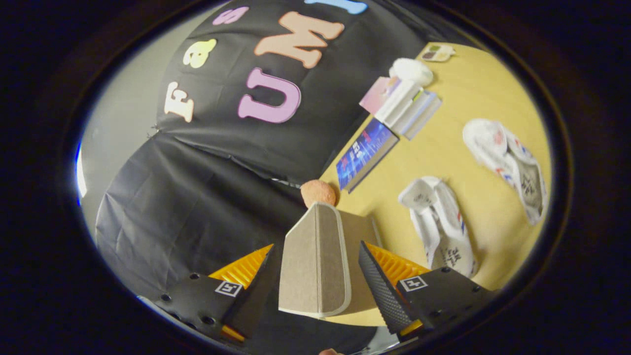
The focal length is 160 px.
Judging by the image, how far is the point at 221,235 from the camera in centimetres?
60.7

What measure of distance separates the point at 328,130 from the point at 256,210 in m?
0.61

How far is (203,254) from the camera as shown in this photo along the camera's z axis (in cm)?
50.2

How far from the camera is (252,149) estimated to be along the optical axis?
0.88 m

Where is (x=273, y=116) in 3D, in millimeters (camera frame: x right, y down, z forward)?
(-233, -395, 742)

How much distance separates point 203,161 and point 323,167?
753mm

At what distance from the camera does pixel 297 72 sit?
0.56 metres

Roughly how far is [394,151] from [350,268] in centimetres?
37.3

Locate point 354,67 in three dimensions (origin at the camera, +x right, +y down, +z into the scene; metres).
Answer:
(0.159, -0.608, 0.538)

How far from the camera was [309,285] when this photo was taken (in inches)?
7.89

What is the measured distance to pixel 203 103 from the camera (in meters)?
0.63

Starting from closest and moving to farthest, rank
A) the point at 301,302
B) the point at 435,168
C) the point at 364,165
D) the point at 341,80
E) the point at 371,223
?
the point at 301,302, the point at 435,168, the point at 371,223, the point at 364,165, the point at 341,80

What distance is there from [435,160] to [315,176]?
2.536ft

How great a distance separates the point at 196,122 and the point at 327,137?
821 mm

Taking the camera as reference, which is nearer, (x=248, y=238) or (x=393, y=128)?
(x=393, y=128)

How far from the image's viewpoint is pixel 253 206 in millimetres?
797

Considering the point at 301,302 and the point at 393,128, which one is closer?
the point at 301,302

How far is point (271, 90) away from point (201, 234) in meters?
0.84

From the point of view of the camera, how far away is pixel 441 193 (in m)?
0.19

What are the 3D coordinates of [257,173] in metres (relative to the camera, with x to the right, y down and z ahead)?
(-0.379, -0.070, 0.941)

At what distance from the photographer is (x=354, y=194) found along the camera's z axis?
52.9cm

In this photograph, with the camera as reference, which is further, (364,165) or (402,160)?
(364,165)

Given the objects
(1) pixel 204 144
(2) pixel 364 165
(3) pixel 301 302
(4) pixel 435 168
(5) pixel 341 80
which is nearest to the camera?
(3) pixel 301 302
